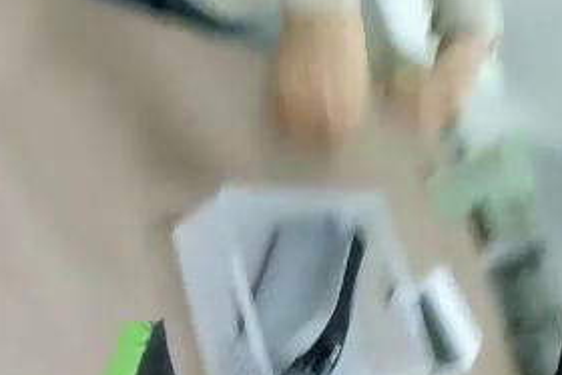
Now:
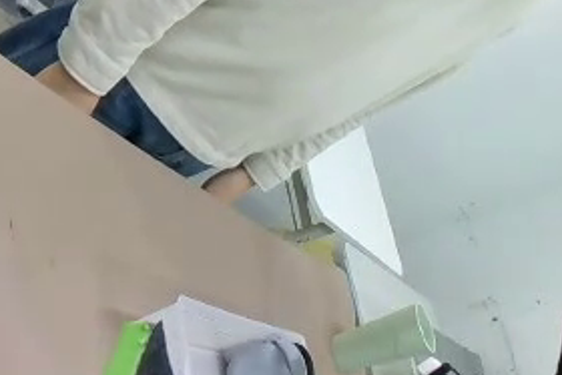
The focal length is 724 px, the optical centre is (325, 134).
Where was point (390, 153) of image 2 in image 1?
out of view
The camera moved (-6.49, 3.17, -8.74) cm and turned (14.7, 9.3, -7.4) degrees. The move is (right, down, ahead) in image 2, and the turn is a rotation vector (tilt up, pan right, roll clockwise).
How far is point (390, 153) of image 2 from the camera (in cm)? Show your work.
In image 1: out of view, so can't triangulate
Estimated depth ≈ 312.6 cm
